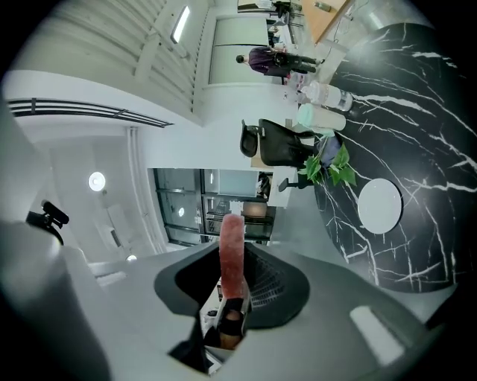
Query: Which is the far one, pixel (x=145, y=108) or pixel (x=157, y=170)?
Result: Pixel (x=157, y=170)
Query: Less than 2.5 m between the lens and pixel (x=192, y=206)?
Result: No
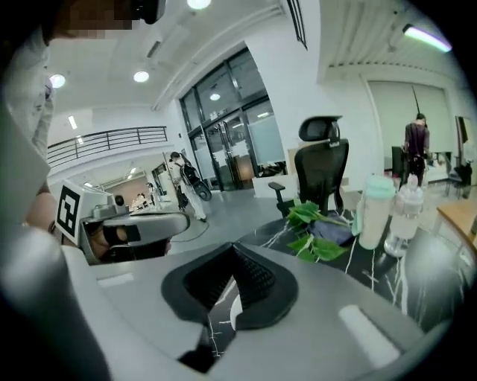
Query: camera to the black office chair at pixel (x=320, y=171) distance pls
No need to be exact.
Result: 0.7 m
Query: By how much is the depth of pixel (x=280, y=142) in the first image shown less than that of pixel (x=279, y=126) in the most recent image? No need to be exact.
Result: 1.6 m
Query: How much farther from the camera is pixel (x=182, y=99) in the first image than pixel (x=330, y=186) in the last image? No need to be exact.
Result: 1.3 m
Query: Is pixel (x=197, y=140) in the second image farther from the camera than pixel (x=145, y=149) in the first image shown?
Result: Yes
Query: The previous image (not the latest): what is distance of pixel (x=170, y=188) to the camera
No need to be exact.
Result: 4.0 m
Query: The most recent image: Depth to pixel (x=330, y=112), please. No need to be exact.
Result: 1.8 m
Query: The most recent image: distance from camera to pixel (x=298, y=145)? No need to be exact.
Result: 2.4 m
